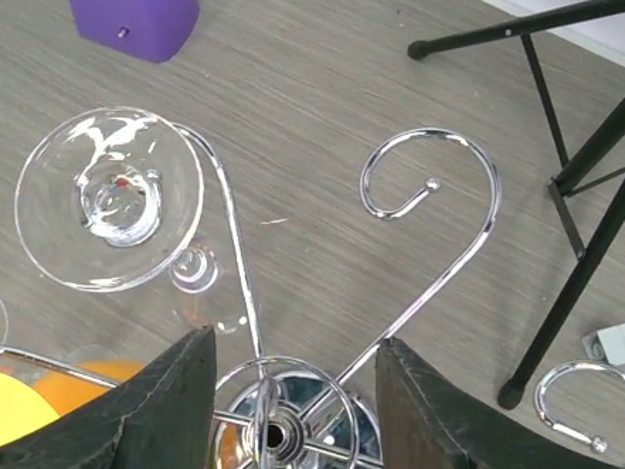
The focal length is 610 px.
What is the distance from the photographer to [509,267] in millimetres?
565

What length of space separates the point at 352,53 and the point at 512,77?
0.165 m

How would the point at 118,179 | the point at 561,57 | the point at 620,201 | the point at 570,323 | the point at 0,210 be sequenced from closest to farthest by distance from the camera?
the point at 118,179 < the point at 620,201 < the point at 570,323 < the point at 0,210 < the point at 561,57

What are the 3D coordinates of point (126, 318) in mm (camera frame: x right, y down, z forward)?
(-168, 76, 547)

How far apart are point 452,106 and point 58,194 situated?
1.577 ft

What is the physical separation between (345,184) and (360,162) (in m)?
0.029

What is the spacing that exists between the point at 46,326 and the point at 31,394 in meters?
0.388

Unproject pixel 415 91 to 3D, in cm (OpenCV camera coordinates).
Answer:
(10.4, -14.4, 63.2)

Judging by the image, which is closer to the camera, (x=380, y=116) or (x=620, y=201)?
(x=620, y=201)

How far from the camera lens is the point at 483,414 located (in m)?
0.093

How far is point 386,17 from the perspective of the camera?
2.180 ft

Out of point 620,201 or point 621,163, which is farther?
point 621,163

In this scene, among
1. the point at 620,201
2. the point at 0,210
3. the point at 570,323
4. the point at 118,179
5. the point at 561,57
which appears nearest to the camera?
the point at 118,179

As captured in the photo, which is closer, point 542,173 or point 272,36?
point 542,173

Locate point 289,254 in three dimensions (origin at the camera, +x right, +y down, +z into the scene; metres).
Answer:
(-0.021, 0.019, 0.570)

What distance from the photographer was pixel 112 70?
64.1 centimetres

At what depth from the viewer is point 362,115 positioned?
622mm

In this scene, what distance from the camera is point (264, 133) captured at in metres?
0.615

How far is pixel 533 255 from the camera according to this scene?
0.569 meters

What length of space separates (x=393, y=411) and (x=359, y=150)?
508 mm

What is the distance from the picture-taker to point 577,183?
21.47 inches

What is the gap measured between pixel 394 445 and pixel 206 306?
455 mm

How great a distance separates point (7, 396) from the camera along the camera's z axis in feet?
0.621
